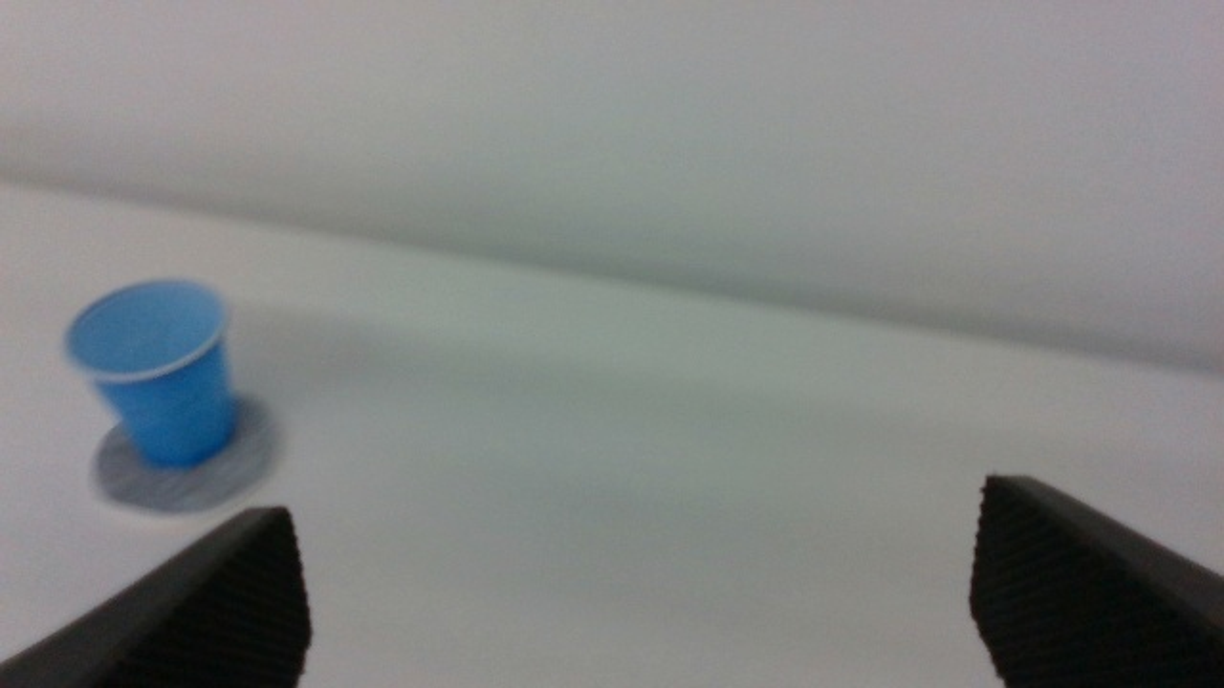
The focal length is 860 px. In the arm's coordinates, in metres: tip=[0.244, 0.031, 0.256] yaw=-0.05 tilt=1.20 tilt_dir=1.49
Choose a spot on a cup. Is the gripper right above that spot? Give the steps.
Cup: at (163, 369)
Spot straight below the gripper: below the image
Offset right in the image ~ -0.202 m
Offset up in the image ~ 0.226 m
Image right, in the arm's axes = (cos(yaw), sin(yaw)) = (cos(-0.05), sin(-0.05)) = (0.999, -0.050)
Image up, in the arm's axes = (-sin(yaw), cos(yaw)) = (0.050, 0.999)
Move = offset right * image right + offset up * image up = -0.202 * (0.999, -0.050) + 0.226 * (0.050, 0.999) = (-0.190, 0.236) m
Target = tip + move = (0.244, 0.031) + (-0.190, 0.236) = (0.054, 0.267) m
Length of the move = sqrt((-0.190)**2 + 0.236**2) = 0.303 m
Lined up (within 0.02 m)? 0.303 >= 0.02, so no
